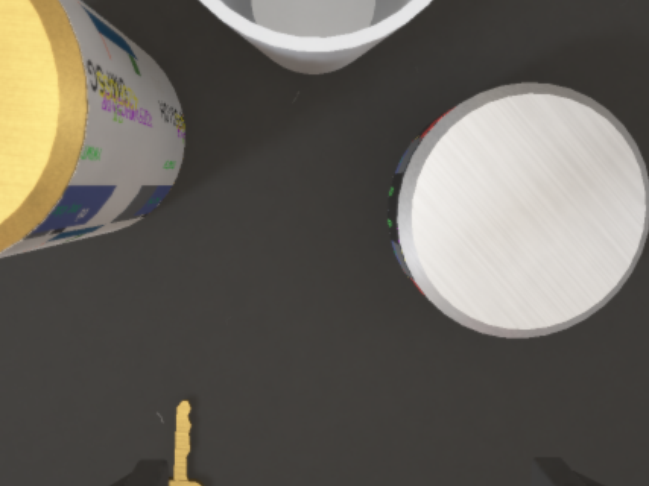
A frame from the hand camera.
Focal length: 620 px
How much distance separates the camera from the spot at (87, 254)?
[1] 0.458 m [2] 0.237 m
Answer: 2
If I'm looking through this camera, how far away is the key at (180, 482)?
[1] 0.464 m [2] 0.067 m [3] 0.128 m [4] 0.243 m
Answer: 4
please estimate depth for the spot at (570, 295)
[1] 0.631 m [2] 0.362 m [3] 0.207 m
Answer: 3
Say the depth of the spot at (452, 476).
[1] 0.249 m [2] 0.048 m [3] 0.144 m [4] 0.083 m
Answer: 1
What's the z-distance of the spot at (266, 216) from the camera?
[1] 0.060 m [2] 0.119 m [3] 0.030 m [4] 0.238 m
Answer: 4
Let me know the depth of the spot at (295, 82).
[1] 0.873 m [2] 0.121 m [3] 0.451 m [4] 0.234 m
Answer: 4
What's the depth to the spot at (257, 113)?
[1] 0.234 m [2] 0.108 m
Answer: 1
Please tell me the depth of the spot at (429, 281) as seen from the camera.
[1] 0.097 m [2] 0.206 m
Answer: 2
